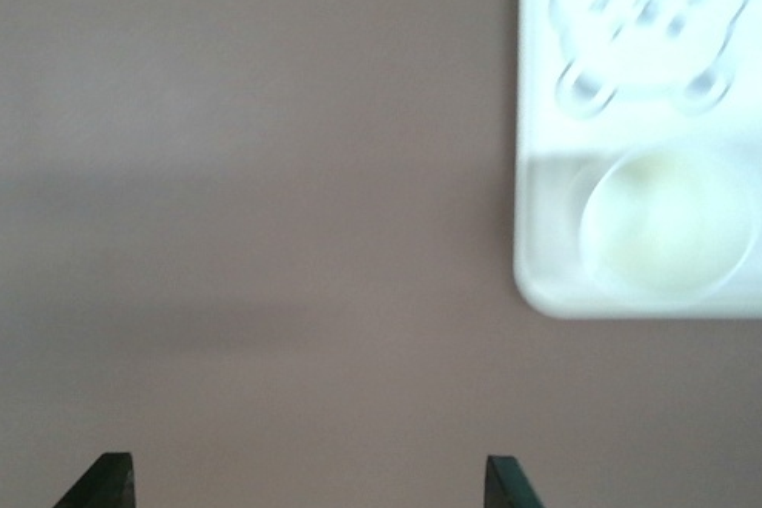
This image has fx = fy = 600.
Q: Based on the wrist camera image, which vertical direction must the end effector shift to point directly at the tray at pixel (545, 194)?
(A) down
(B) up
B
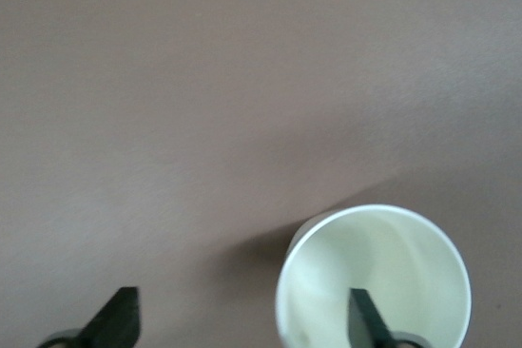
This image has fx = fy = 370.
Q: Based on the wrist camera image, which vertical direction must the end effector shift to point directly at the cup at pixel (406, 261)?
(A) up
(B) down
A
